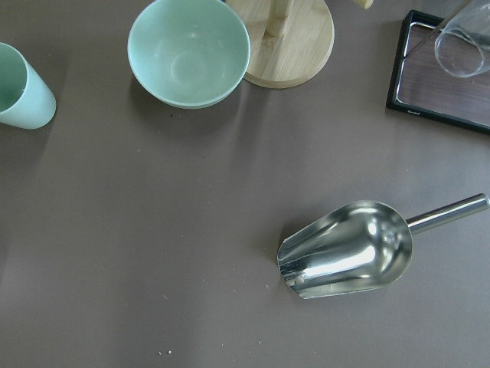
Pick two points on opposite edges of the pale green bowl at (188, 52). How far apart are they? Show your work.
Real size ≈ 13.4 cm
Edges: (127, 54), (249, 54)
Size in pixels = 249 - 127 = 122 px
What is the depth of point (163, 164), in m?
0.432
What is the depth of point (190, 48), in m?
0.446
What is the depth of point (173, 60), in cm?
44.4
